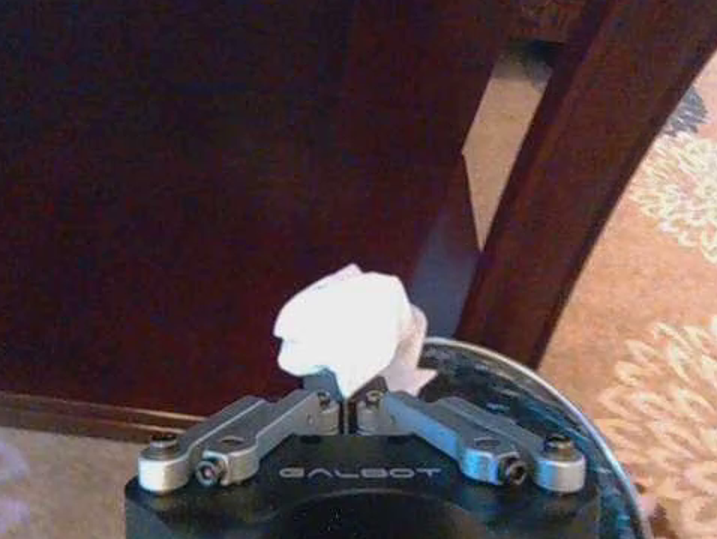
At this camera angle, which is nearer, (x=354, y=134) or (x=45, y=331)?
(x=45, y=331)

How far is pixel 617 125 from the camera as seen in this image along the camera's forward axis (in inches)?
14.57

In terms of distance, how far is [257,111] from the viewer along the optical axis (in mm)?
750

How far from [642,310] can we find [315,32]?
58.0 cm

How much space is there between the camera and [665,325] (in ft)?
2.738

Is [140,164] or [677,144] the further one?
[677,144]

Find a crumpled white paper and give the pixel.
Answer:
(348, 320)

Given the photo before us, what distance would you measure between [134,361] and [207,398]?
85mm

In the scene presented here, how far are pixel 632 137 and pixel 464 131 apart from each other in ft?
1.473

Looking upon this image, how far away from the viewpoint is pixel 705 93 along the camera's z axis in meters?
1.276

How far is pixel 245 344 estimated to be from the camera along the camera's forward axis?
0.607 metres

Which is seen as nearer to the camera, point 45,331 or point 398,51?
point 45,331

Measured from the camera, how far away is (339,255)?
709 millimetres

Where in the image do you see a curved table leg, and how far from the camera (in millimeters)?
[588, 140], 378 millimeters

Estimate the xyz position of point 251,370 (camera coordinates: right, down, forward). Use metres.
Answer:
(-0.109, 0.101, 0.591)

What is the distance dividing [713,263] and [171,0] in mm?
859

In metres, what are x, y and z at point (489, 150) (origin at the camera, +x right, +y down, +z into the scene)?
(0.215, -0.196, 0.982)

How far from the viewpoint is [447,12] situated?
2.250 feet

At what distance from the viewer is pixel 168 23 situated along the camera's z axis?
26.01 inches
